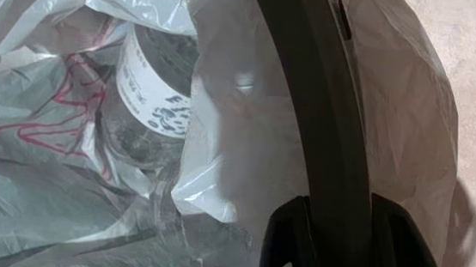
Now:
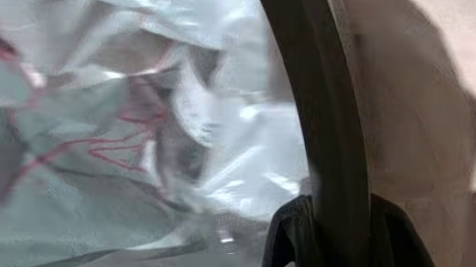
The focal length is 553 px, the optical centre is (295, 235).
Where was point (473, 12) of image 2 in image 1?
out of view
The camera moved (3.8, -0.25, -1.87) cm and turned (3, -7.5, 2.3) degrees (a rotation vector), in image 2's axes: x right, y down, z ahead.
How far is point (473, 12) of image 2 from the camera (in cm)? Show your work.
In image 1: out of view, so can't triangulate
Depth ≈ 39.4 cm
